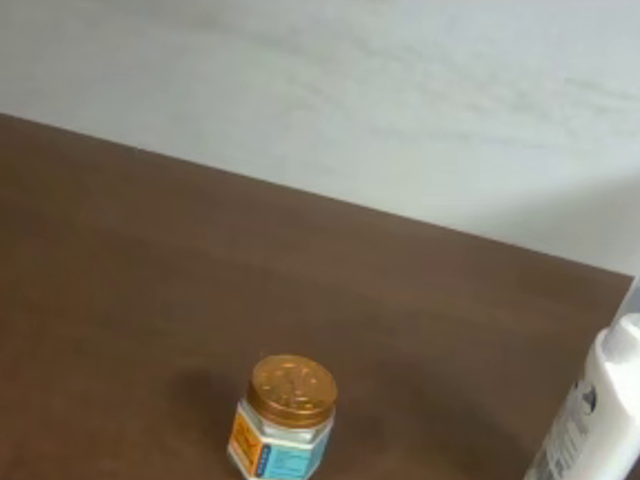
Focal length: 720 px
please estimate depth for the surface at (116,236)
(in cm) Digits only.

49

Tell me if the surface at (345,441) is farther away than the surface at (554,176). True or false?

False

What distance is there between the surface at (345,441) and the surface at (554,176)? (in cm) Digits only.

34

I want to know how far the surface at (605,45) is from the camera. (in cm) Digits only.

56

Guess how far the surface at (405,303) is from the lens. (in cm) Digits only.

50

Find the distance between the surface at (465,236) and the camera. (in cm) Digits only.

62

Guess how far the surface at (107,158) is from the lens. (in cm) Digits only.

60

